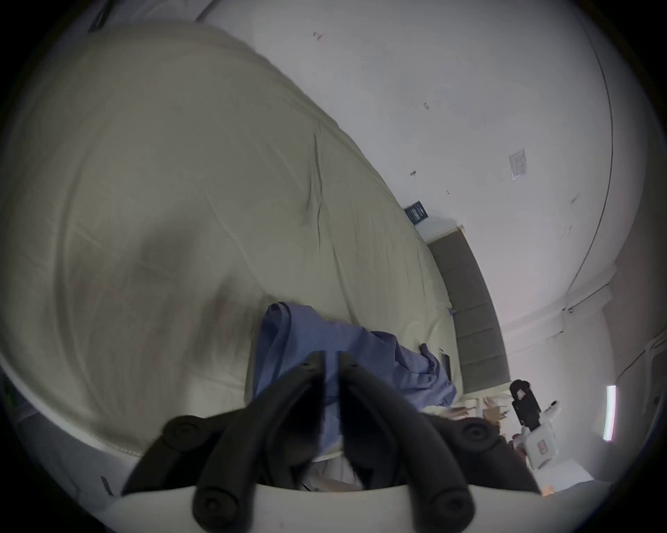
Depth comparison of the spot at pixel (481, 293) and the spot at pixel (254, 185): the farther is the spot at pixel (481, 293).
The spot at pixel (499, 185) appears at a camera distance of 103.1 cm.
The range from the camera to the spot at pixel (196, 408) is 8.9 cm.
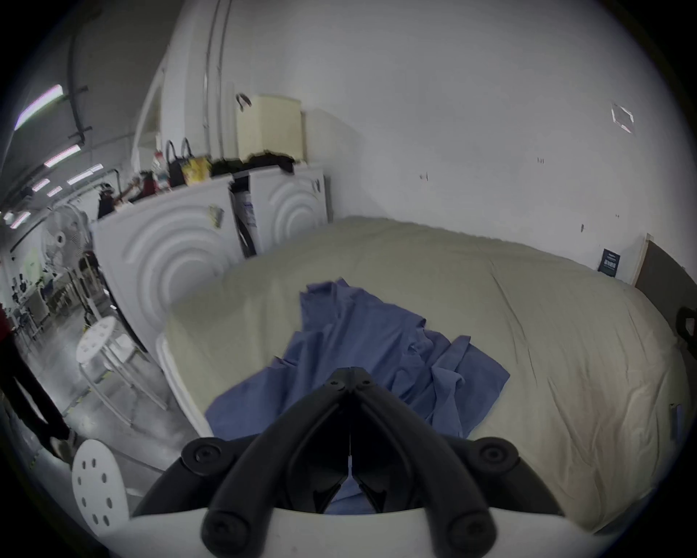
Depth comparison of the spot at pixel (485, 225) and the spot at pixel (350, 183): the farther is the spot at pixel (350, 183).
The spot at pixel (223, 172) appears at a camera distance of 67.4 cm.
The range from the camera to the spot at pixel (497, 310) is 38.9 cm.
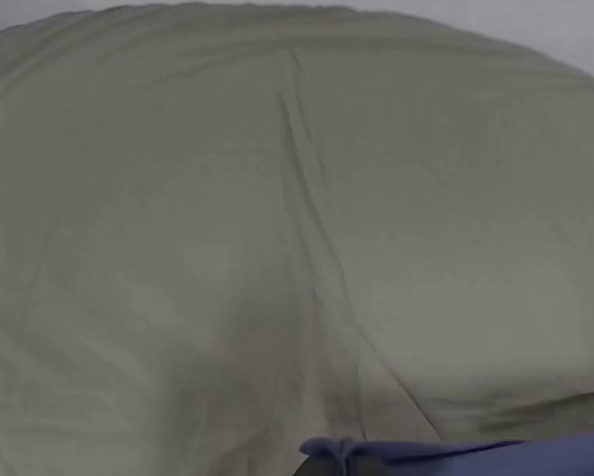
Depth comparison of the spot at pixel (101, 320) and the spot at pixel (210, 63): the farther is the spot at pixel (210, 63).
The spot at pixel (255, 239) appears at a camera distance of 27.1 cm.
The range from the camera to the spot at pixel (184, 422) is 18.6 cm.
